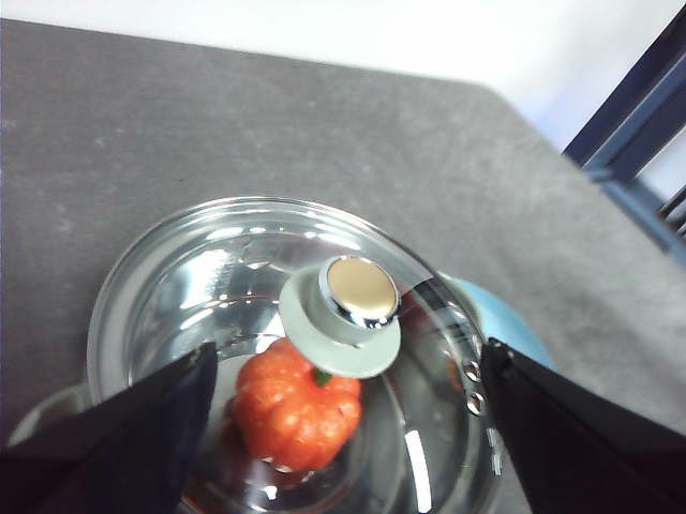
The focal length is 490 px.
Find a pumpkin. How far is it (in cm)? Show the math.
Location: (295, 412)
Edge pixels: (237, 379), (345, 441)
Apparent size = sqrt((345 - 237)**2 + (441 - 379)**2) = 125 px
Physical size ~ 7.6 cm
Depth = focal length * physical size / apparent size = 490 * 7.6 / 125 = 29.8 cm
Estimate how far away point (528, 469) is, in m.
0.106
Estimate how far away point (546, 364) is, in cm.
54.3
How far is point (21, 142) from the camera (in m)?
0.467
